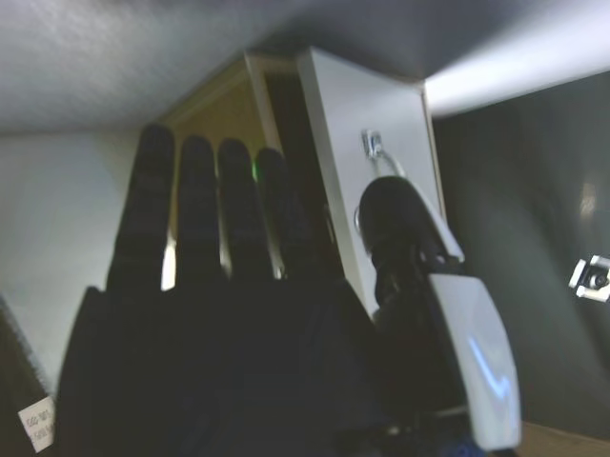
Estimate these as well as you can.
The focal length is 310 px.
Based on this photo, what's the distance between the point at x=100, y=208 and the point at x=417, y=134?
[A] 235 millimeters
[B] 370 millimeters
B
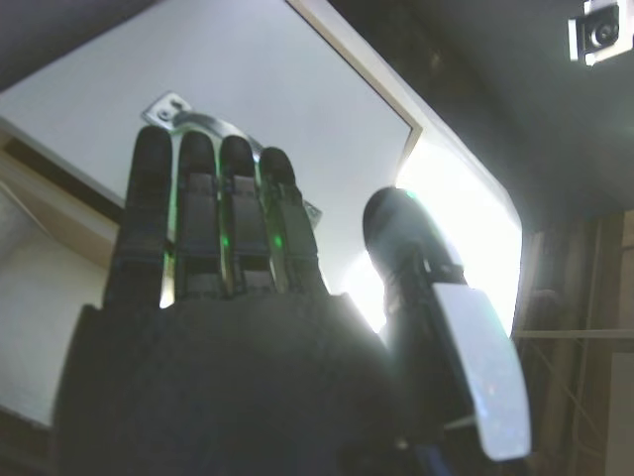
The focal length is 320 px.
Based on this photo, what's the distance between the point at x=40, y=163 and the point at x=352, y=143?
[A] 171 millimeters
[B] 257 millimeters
B
